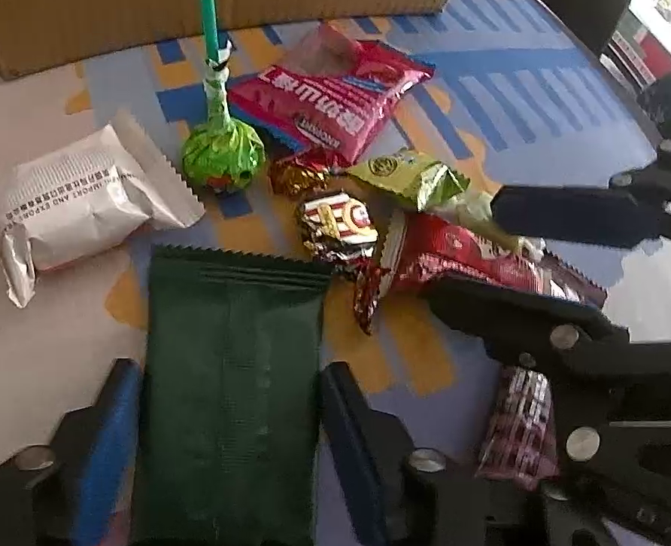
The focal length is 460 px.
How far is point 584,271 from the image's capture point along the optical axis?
180mm

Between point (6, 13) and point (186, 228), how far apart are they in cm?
10.7

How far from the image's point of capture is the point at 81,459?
0.070 metres

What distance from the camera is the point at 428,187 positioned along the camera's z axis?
15.0cm

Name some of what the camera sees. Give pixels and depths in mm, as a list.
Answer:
- white packet (71, 211): 106 mm
- green lollipop (220, 153): 131 mm
- pink packet (334, 98): 157 mm
- dark green packet (227, 406): 113 mm

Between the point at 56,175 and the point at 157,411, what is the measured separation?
0.228ft

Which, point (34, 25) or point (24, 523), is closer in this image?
point (24, 523)

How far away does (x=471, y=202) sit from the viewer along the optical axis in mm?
164

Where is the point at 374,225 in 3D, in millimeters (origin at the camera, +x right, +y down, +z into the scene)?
(12, -14, 140)

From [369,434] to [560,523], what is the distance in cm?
4.5

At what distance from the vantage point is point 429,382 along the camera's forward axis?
0.462ft

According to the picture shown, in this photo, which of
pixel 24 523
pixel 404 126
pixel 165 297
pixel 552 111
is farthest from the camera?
pixel 552 111

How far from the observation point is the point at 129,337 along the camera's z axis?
0.121m

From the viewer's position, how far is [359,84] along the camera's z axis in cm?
16.4

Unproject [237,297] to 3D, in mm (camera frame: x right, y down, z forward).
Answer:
(-27, 7, 126)

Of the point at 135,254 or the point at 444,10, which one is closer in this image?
the point at 135,254

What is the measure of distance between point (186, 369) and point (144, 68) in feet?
0.411

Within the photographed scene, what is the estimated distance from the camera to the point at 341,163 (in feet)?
0.500
